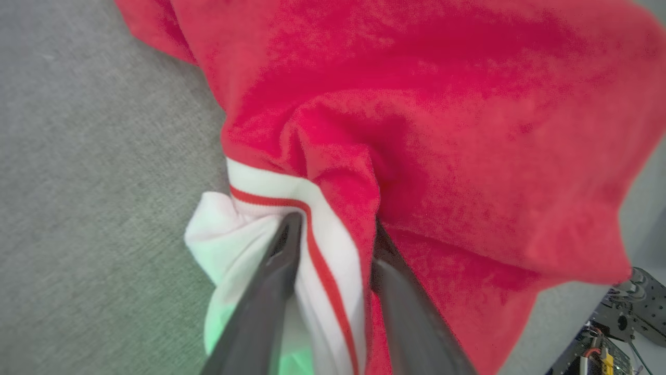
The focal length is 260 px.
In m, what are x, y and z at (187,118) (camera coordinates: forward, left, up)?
(0.104, 0.060, 0.025)

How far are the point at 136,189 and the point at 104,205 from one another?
0.013 metres

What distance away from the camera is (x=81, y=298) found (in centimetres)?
9.2

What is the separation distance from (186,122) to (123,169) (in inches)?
1.19

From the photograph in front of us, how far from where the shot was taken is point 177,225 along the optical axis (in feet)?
0.328

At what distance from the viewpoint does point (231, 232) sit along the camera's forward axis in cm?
10.2

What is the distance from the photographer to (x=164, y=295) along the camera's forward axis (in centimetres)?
9.7

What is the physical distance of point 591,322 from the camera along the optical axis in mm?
143

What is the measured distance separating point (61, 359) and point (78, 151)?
0.080 m

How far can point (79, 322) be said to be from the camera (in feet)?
0.298

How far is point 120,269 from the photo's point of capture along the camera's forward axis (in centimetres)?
9.5

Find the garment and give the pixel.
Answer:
[442,130]

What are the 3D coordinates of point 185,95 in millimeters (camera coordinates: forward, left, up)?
(105, 61, 35)

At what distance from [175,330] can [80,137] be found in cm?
8.6

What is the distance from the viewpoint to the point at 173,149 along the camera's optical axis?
4.02 inches
